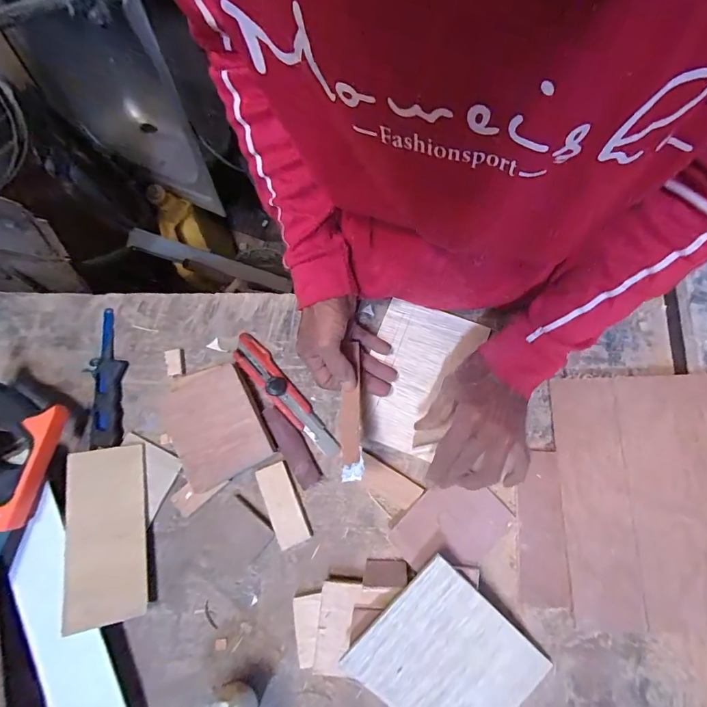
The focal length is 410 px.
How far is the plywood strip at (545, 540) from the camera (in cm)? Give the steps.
Opposite edges: (534, 451), (546, 608)
Physical size across the line of sight ≈ 16.9 cm
Size in the image = √((546 − 534)² + (608 − 451)²) = 157 px
Distance = focal length × physical size ÷ size in the image = 410 × 16.9 ÷ 157 = 44.1 cm
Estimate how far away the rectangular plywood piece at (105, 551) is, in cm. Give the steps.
Opposite edges: (105, 449), (105, 626)
Physical size across the line of sight ≈ 18.1 cm
Size in the image = 626 − 449 = 177 px
Distance = focal length × physical size ÷ size in the image = 410 × 18.1 ÷ 177 = 41.9 cm
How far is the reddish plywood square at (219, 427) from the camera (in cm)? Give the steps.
Opposite edges: (185, 375), (231, 478)
Physical size across the line of sight ≈ 12.3 cm
Size in the image = √((231 − 185)² + (478 − 375)²) = 113 px
Distance = focal length × physical size ÷ size in the image = 410 × 12.3 ÷ 113 = 44.6 cm
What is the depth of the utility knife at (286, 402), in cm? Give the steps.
Opposite edges: (239, 335), (337, 455)
Physical size across the line of sight ≈ 17.6 cm
Size in the image = √((337 − 239)² + (455 − 335)²) = 155 px
Distance = focal length × physical size ÷ size in the image = 410 × 17.6 ÷ 155 = 46.6 cm
